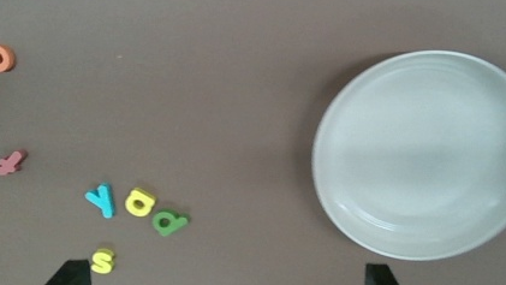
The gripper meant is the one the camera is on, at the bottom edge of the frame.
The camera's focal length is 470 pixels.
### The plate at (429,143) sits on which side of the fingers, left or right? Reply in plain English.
With the gripper as reference, the plate at (429,143) sits to the right.

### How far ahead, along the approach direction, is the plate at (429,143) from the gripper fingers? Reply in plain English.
The axial distance from the jaws to the plate at (429,143) is 26.1 cm.

